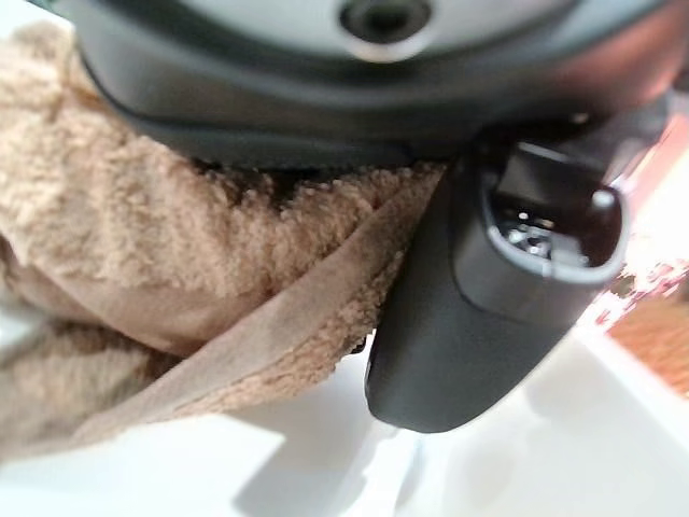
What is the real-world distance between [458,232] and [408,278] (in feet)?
0.060

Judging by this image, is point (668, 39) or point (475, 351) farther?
point (475, 351)

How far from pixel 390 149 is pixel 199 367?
0.220 feet

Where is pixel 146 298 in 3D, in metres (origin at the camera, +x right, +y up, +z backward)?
(-0.051, -0.006, -0.079)

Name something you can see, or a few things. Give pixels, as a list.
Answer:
- cloth [162,247]

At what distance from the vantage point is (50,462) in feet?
0.310

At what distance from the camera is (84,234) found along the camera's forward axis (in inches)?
2.93

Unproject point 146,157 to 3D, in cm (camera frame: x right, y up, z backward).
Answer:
(-4.7, 2.5, -7.2)

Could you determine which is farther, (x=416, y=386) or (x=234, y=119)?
(x=416, y=386)

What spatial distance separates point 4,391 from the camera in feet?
0.279

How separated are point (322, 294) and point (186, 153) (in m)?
0.040

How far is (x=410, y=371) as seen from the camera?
0.276ft

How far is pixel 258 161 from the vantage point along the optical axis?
0.064 metres

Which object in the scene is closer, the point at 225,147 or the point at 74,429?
the point at 225,147

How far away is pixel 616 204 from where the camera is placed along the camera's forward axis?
0.062 m

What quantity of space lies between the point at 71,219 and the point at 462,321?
9.1 cm

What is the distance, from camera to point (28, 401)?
8.7 centimetres

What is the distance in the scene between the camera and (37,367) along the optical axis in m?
0.088
